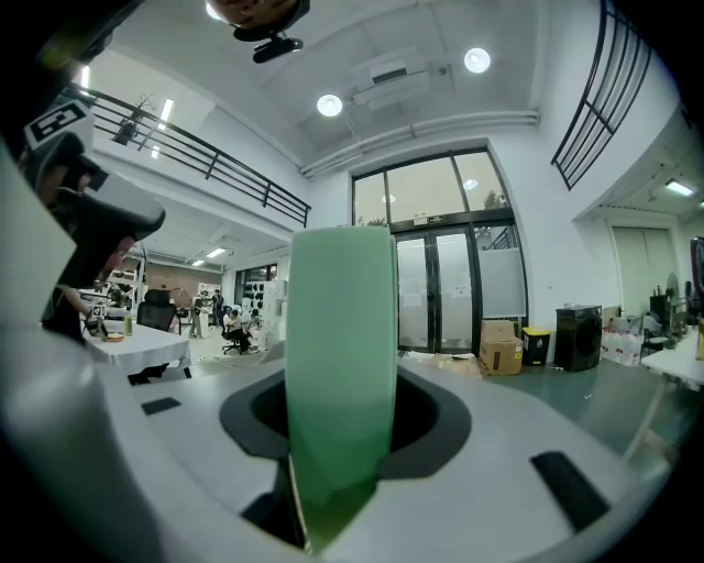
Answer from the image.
the spot at (196, 287)/the spot at (286, 178) closer to camera: the spot at (286, 178)
distance camera to the spot at (241, 283): 6.02 meters
the spot at (469, 307) camera distance: 2.48 meters
